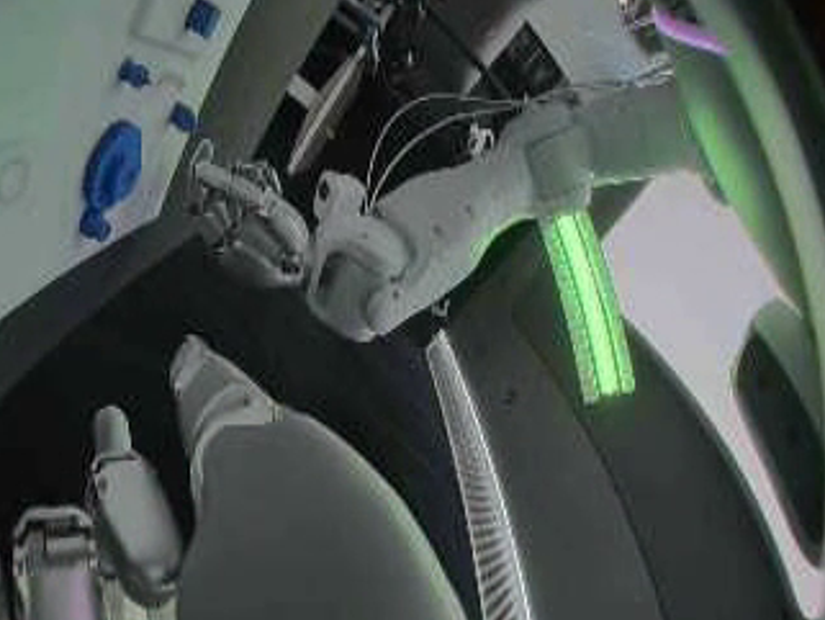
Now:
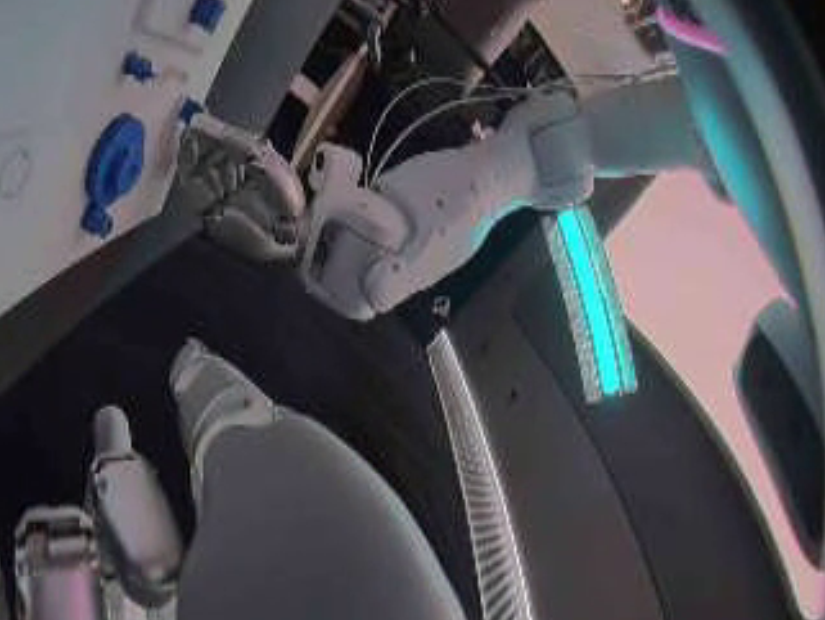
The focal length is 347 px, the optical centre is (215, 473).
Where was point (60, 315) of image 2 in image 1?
[59, 318]
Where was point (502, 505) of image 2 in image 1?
[502, 509]
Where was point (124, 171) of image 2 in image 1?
[121, 176]
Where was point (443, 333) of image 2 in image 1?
[441, 334]
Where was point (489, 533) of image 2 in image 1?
[489, 538]
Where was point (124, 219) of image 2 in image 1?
[122, 223]
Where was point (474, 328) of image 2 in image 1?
[472, 330]
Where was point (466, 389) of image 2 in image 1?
[465, 391]
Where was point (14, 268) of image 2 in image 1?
[13, 273]
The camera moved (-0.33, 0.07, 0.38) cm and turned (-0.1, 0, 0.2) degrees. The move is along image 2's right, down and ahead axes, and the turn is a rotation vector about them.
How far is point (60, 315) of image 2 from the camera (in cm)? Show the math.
Match in image 1: (59, 318)
Lens distortion: too large to triangulate
Estimated depth ≈ 31.0 cm
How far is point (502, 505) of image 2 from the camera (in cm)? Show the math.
Match in image 1: (502, 509)
Lens distortion: too large to triangulate
Estimated depth ≈ 132.1 cm
